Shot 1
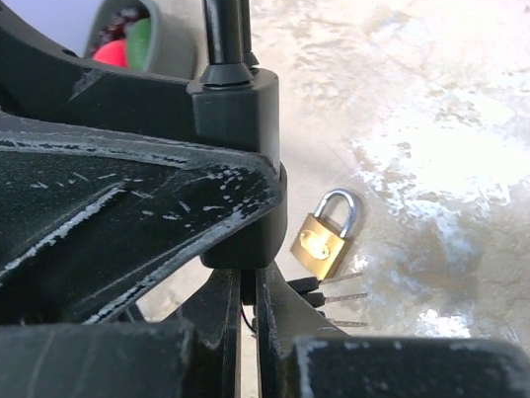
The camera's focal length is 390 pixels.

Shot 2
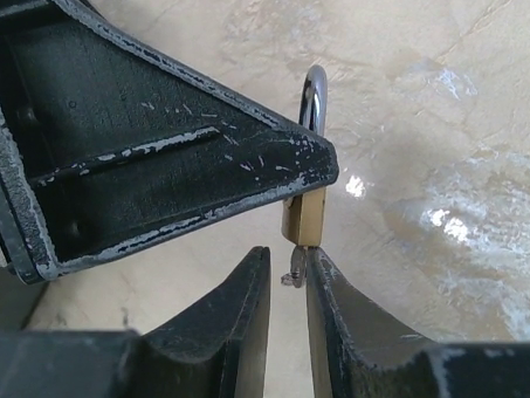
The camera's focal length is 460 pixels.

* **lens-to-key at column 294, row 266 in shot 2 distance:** 0.16m
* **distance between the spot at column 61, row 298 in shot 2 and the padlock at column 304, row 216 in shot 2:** 0.32m
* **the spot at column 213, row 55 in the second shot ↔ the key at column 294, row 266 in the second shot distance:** 0.25m
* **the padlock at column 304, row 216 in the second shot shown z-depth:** 0.14m
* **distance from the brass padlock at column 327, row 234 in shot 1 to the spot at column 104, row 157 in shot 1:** 0.19m
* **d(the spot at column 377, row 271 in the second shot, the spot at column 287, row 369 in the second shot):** 0.08m
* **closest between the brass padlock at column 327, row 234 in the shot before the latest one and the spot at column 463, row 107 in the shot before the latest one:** the spot at column 463, row 107 in the shot before the latest one
